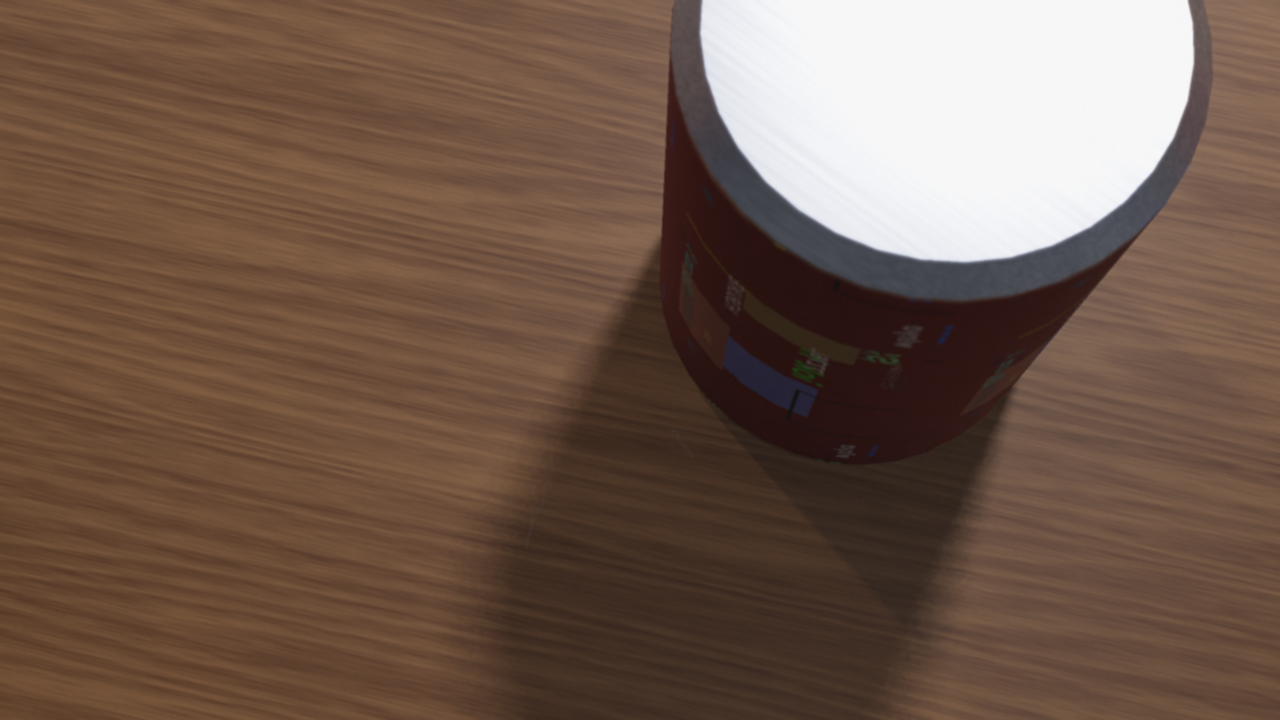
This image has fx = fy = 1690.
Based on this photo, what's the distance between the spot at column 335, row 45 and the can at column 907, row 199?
About 17 centimeters, straight-line.
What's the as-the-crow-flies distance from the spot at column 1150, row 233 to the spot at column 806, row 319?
Looks like 12 centimeters.
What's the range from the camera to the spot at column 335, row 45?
Looks like 35 centimeters.
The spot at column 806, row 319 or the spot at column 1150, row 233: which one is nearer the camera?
It's the spot at column 806, row 319.
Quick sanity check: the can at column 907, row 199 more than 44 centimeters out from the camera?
No.
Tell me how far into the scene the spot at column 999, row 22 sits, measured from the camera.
Somewhere near 23 centimeters.
